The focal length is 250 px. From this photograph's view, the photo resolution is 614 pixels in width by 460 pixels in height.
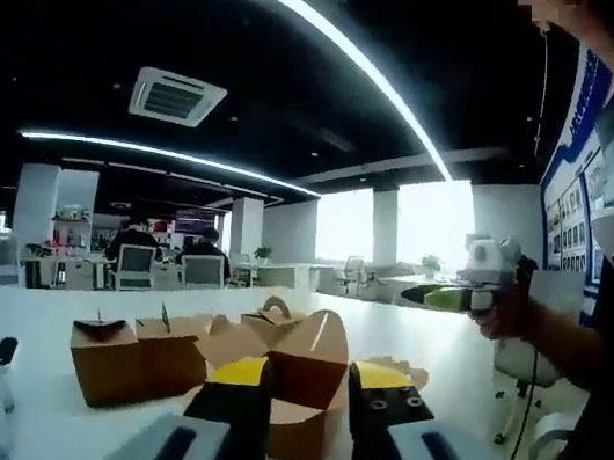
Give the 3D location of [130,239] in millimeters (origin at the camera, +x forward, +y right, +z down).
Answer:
(2177, -1935, 56)

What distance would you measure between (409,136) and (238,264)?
3564 millimetres

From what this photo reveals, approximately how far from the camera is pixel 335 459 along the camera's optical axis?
158mm

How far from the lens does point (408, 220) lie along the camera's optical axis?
4.46 metres

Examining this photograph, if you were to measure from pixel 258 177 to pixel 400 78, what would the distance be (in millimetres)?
3274

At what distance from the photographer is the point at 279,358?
0.26 metres

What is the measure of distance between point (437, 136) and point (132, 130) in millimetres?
4377

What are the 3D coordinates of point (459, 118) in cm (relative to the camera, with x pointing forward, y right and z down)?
(245.9, 193.4, -147.1)

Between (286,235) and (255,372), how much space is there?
5942mm

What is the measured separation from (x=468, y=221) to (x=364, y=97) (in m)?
2.90

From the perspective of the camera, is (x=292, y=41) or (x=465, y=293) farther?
(x=292, y=41)

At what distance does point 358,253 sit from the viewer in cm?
498.4

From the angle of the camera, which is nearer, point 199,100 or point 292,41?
point 292,41

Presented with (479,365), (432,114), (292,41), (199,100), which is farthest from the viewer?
(432,114)

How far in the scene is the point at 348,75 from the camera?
2.12 meters

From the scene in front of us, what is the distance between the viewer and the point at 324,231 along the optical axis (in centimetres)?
552.4

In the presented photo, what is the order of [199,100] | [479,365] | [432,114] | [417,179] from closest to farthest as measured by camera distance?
[479,365], [199,100], [432,114], [417,179]

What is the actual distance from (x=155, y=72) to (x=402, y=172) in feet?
13.88

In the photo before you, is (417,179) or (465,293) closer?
(465,293)

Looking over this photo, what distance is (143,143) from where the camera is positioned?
117.83 inches

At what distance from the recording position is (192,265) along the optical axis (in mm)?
2197

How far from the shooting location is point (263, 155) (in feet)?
13.41

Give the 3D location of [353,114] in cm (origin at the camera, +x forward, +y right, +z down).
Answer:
(281.2, 58.8, -147.1)
